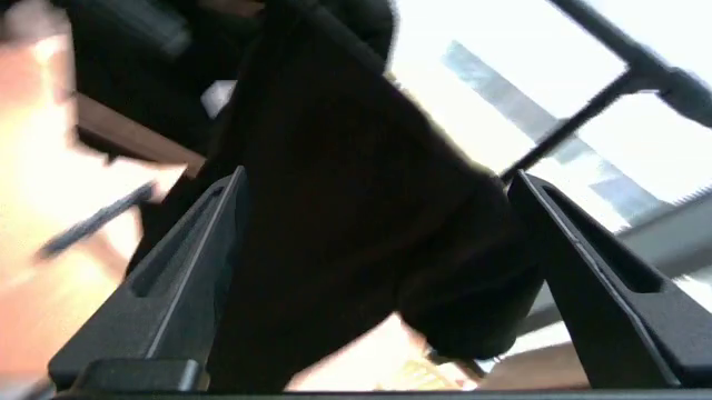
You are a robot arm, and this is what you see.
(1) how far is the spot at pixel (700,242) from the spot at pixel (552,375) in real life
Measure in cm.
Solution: Looks like 47.4 cm.
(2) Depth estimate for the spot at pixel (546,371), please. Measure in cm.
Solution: It's roughly 94.7 cm from the lens.
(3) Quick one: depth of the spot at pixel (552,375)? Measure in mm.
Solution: I'd estimate 930 mm.
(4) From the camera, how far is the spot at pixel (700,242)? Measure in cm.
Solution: I'd say 68.4 cm.
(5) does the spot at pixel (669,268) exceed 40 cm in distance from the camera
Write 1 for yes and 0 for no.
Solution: 1
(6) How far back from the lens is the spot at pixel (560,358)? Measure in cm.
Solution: About 93.2 cm.
